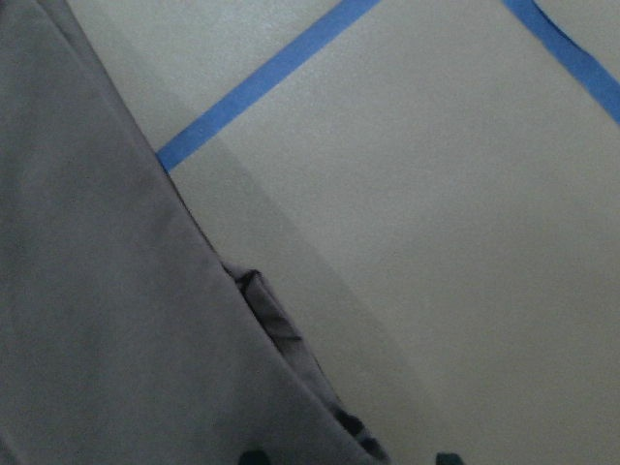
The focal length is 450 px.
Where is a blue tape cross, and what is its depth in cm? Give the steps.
Pixel: (313, 36)
Opposite edges: (258, 68), (273, 87)
Span in pixels = √((273 − 258)² + (87 − 68)²) = 24 px
Physical span ≈ 1.0 cm
Depth = focal length × physical span / span in pixels = 450 × 1.0 / 24 = 18.8 cm
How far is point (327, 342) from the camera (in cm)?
16.4
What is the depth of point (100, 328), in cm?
17.3
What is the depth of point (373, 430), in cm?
15.9
